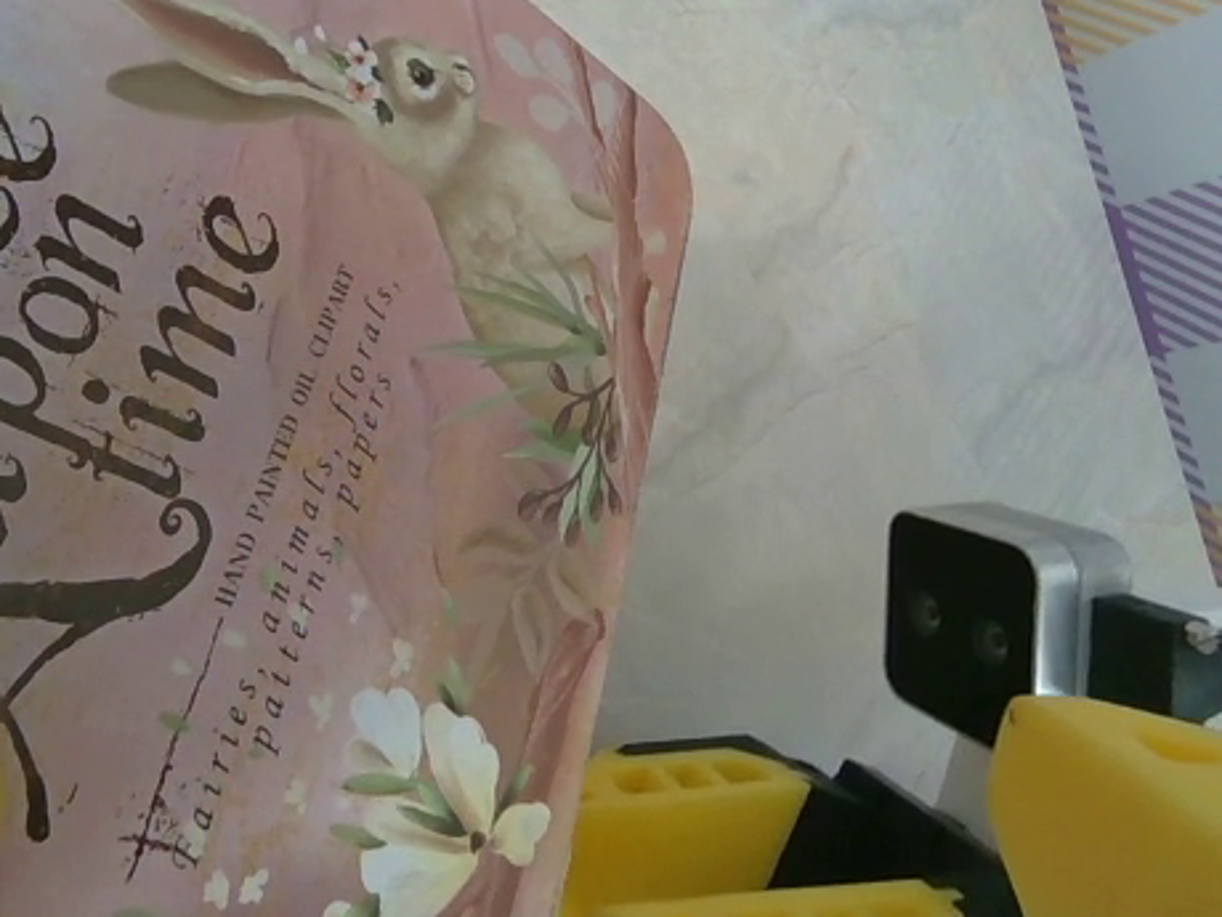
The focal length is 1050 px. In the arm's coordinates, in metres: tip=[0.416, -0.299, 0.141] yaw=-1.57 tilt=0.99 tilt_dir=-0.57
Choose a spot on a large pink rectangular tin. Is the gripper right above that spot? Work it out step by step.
Large pink rectangular tin: at (184, 384)
Where the gripper would land: (301, 747)
Offset right in the picture ≈ -0.018 m
Offset up in the picture ≈ 0.040 m
Picture right, in the arm's axes = (cos(yaw), sin(yaw)) = (cos(-1.57), sin(-1.57)) = (0.001, -1.000)
Picture up, in the arm's axes = (-sin(yaw), cos(yaw)) = (1.000, 0.001)
Move = offset right × picture right + offset up × picture up = -0.018 × (0.001, -1.000) + 0.040 × (1.000, 0.001) = (0.040, 0.018) m
New position = tip + move = (0.416, -0.299) + (0.040, 0.018) = (0.456, -0.281) m
Length of the move = √(0.040² + 0.018²) = 0.044 m
Lined up (within 0.02 m)? 0.044 ≥ 0.02, so no
